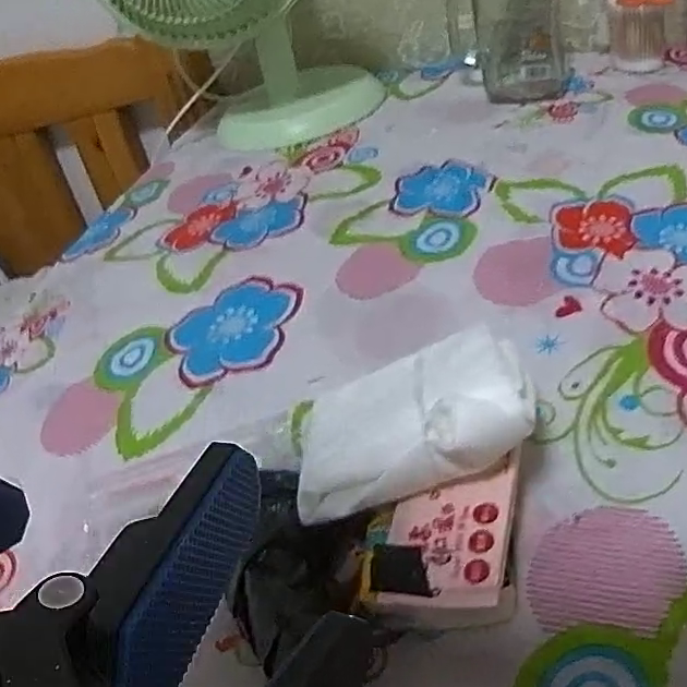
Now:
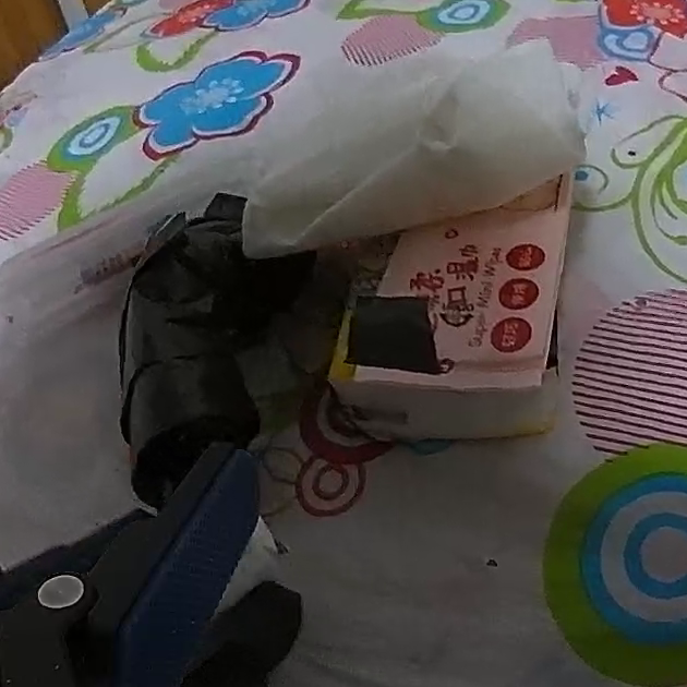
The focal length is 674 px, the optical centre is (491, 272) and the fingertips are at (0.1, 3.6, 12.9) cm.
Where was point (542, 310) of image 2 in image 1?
[497, 552]
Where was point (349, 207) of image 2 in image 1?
[373, 491]
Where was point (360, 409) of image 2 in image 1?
[380, 614]
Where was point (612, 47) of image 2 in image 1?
[562, 273]
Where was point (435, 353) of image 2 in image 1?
[428, 584]
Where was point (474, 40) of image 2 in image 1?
[448, 273]
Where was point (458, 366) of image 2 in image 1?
[443, 592]
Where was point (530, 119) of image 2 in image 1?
[497, 416]
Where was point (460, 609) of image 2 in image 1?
out of view
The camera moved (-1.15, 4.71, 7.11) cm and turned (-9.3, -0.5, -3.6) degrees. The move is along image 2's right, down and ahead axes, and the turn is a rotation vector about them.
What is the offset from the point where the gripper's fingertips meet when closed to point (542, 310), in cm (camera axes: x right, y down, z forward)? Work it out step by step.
Match in image 1: (497, 552)
Lens distortion: too large to triangulate
Depth by eye ≈ 14.0 cm
Right of the camera = (x - centre x) × depth / focal length = (542 - 491) × 14.0 / 674 = 1.1 cm
Down from the camera = (y - centre y) × depth / focal length = (310 - 272) × 14.0 / 674 = 0.8 cm
Offset = (right, down, depth) - fingertips = (1.1, 0.8, 14.0) - (0.1, 3.6, 12.9) = (1.0, -2.8, 1.1) cm
Would closing now pinch that exact spot? no
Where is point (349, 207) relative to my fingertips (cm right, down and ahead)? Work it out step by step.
Match in image 1: (373, 491)
Lens distortion: too large to triangulate
Depth by eye ≈ 15.2 cm
Right of the camera = (x - centre x) × depth / focal length = (349 - 491) × 15.2 / 674 = -3.2 cm
Down from the camera = (y - centre y) × depth / focal length = (207 - 272) × 15.2 / 674 = -1.5 cm
Offset = (right, down, depth) - fingertips = (-3.2, -1.5, 15.2) - (0.1, 3.6, 12.9) = (-3.3, -5.1, 2.3) cm
Would closing now pinch that exact spot? no
